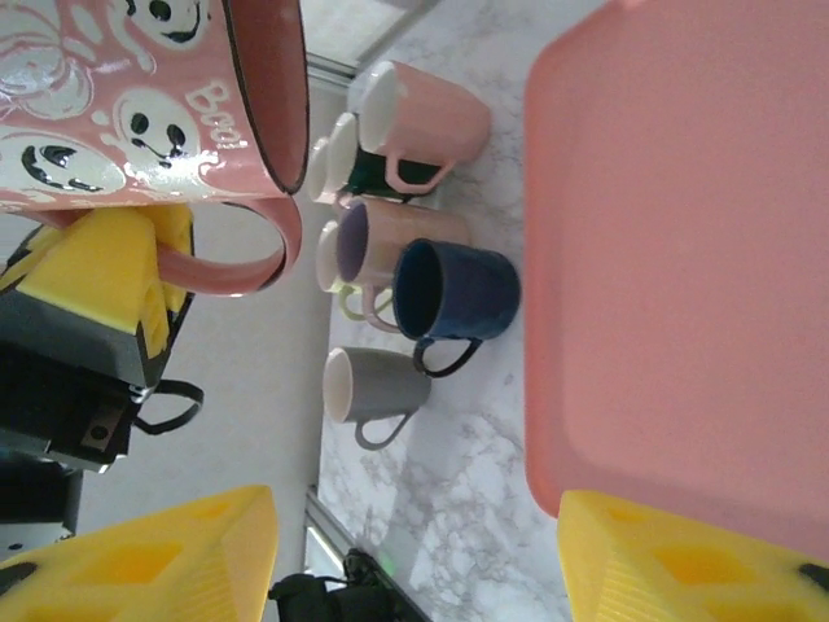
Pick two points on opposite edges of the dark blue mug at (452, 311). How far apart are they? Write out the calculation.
Real size ≈ 10.7 cm
Edge pixels: (394, 300), (509, 323)
Size in the image = sqrt((509 - 394)^2 + (323 - 300)^2) = 117 px
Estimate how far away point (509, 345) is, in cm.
46.2
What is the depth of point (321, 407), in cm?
91.0
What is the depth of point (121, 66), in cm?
9.7
